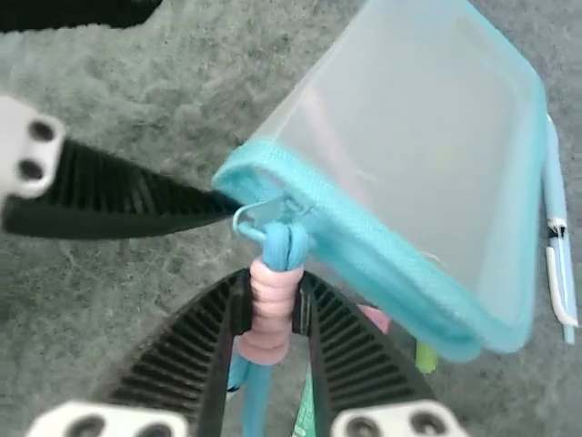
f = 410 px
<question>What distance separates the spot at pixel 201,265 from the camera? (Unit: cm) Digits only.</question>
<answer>23.5</answer>
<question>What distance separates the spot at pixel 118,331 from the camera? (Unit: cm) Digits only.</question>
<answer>22.5</answer>
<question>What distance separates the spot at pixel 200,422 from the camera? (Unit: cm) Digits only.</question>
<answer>7.8</answer>
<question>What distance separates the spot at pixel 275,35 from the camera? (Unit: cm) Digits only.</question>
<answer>25.9</answer>
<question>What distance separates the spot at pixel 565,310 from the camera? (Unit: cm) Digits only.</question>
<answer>25.5</answer>
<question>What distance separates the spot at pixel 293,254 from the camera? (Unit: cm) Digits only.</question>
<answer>12.8</answer>
